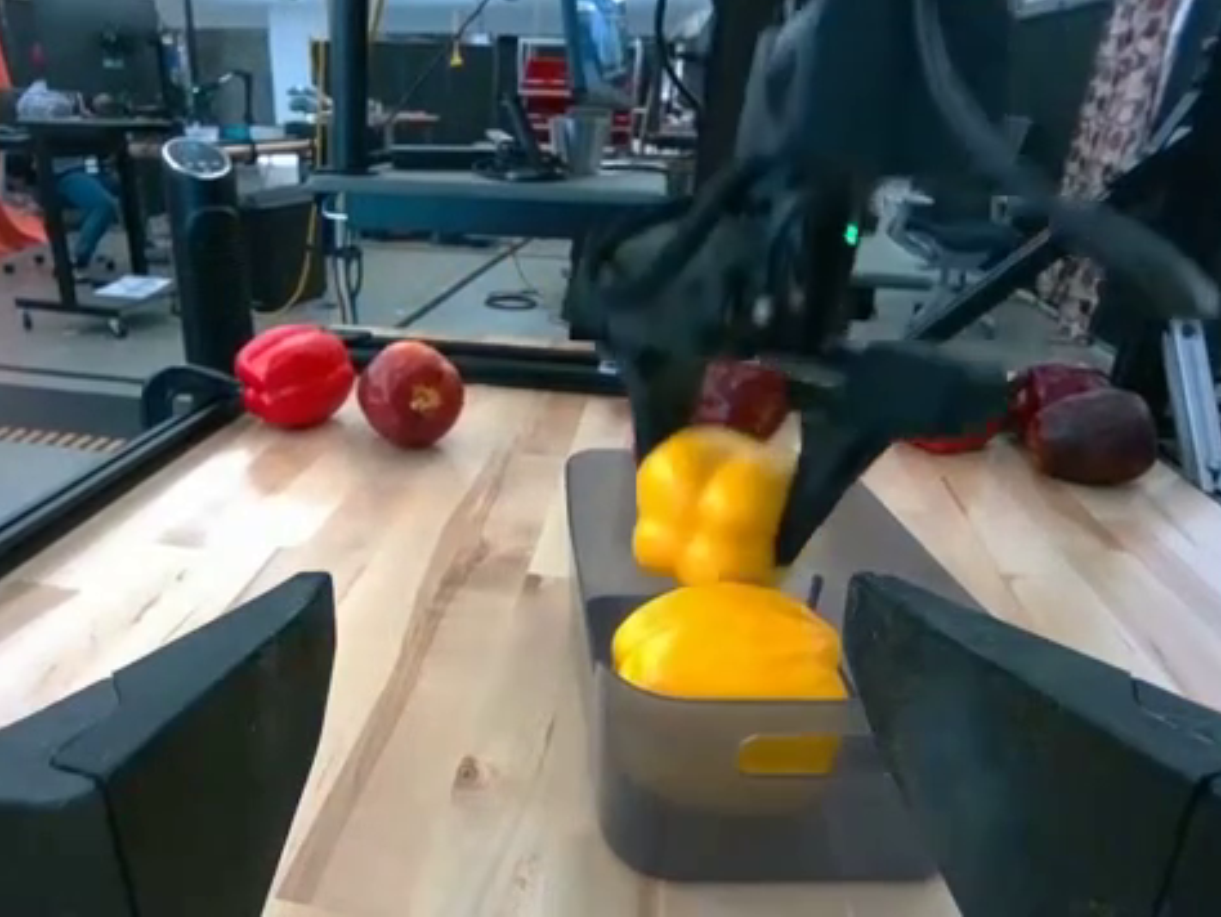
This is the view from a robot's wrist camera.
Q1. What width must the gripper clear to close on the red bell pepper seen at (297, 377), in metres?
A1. 0.085 metres

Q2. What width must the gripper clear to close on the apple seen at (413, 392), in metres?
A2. 0.073 metres

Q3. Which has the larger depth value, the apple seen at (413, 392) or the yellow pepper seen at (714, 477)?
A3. the apple

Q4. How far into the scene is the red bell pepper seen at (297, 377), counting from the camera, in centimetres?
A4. 63.8 centimetres

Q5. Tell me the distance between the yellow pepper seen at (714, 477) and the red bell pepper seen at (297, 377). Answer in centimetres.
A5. 39.1 centimetres

